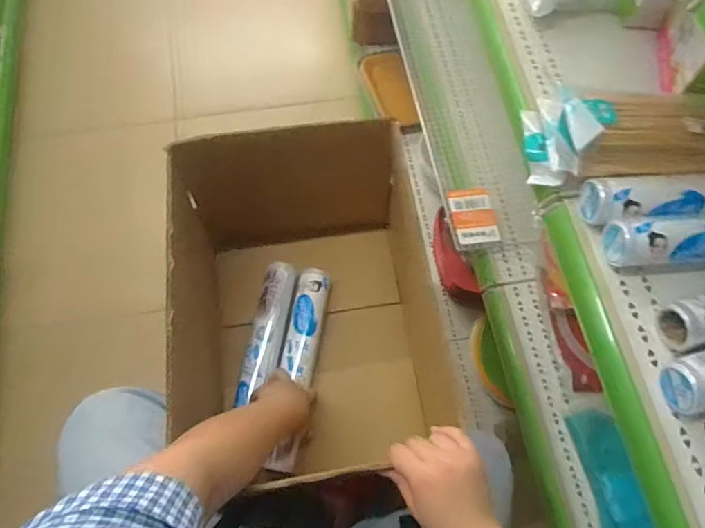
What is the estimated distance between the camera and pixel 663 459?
451mm

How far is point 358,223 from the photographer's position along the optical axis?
34.32 inches

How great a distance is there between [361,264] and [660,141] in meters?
0.506

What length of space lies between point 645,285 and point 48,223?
1.543m

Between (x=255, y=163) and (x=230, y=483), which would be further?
(x=255, y=163)

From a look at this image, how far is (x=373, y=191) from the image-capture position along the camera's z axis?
815mm

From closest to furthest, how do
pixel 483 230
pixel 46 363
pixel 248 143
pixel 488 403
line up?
pixel 248 143 → pixel 483 230 → pixel 488 403 → pixel 46 363

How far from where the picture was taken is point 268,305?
787 mm

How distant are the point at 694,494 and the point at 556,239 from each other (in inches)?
10.54

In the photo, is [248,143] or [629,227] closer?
[629,227]

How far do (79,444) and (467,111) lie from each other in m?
0.802

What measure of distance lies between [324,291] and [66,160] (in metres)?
1.020

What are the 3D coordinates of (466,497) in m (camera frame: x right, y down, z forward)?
(0.103, 0.210, 0.455)

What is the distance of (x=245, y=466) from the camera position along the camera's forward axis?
1.510 feet

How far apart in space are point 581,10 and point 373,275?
0.506 m

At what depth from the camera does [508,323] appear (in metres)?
0.785

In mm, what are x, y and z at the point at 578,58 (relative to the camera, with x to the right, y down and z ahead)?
(291, -265, 645)

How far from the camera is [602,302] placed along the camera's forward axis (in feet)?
1.691

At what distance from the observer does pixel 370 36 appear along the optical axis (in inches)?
52.23

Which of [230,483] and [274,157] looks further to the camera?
[274,157]

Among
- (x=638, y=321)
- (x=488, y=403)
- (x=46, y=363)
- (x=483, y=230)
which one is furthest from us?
(x=46, y=363)

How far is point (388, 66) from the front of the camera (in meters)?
1.322

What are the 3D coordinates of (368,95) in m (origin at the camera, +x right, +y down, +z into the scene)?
(0.045, -0.456, 1.383)
